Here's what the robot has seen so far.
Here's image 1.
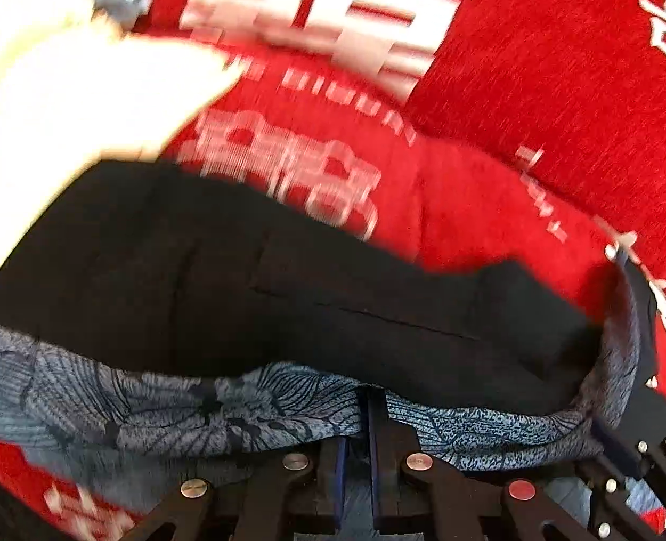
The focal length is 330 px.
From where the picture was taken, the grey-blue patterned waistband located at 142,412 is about ten centimetres away.
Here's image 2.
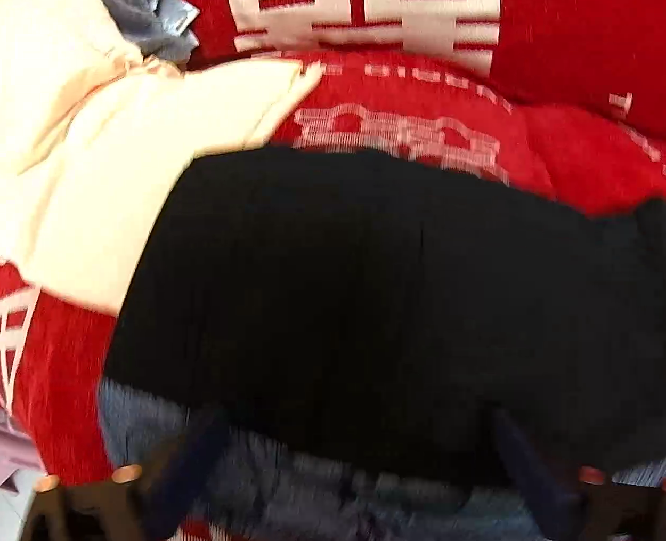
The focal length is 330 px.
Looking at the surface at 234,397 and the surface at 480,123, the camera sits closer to the surface at 234,397.
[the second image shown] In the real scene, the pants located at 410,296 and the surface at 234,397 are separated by seven centimetres, point to point.
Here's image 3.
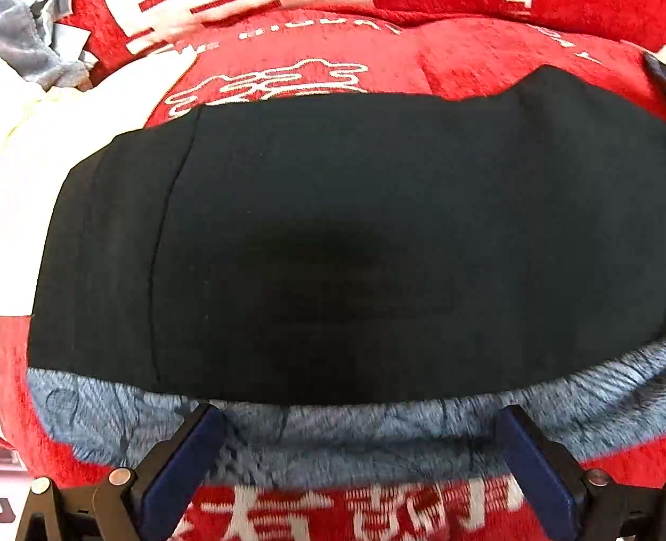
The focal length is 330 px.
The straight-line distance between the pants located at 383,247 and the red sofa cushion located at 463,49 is twenty-seven centimetres.
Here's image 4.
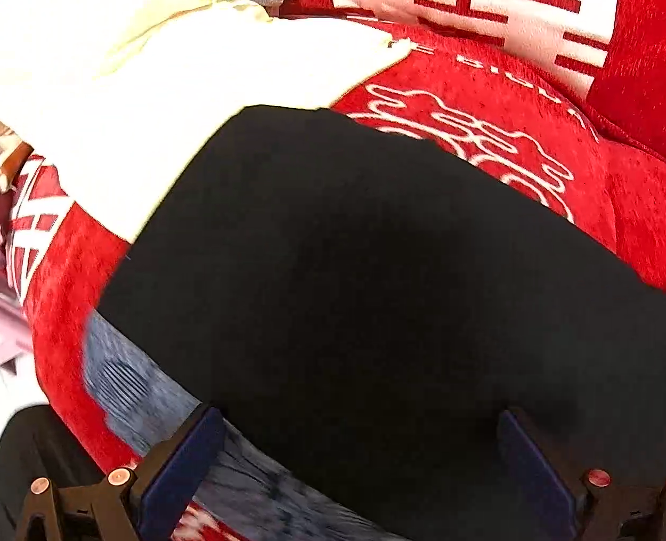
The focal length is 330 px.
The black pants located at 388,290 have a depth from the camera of eleven centimetres.
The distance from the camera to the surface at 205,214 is twelve centimetres.
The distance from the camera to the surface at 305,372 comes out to ten centimetres.
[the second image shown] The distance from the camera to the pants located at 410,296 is twelve centimetres.
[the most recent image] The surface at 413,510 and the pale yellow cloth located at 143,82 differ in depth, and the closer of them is the surface at 413,510.
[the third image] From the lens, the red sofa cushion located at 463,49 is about twenty-five centimetres away.
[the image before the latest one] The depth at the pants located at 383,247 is twelve centimetres.
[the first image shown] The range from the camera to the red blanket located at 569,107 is thirty centimetres.
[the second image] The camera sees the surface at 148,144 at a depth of twenty-three centimetres.
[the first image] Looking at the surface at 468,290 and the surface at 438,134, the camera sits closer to the surface at 468,290.
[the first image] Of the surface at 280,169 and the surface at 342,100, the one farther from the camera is the surface at 342,100.
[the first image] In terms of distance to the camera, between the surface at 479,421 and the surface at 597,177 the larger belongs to the surface at 597,177.
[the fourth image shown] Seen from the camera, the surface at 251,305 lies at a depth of eleven centimetres.
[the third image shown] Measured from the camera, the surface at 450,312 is eleven centimetres away.
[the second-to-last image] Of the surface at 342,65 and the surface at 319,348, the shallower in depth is the surface at 319,348.
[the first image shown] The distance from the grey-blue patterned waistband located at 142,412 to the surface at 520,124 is forty-seven centimetres.
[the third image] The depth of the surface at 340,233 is twelve centimetres.
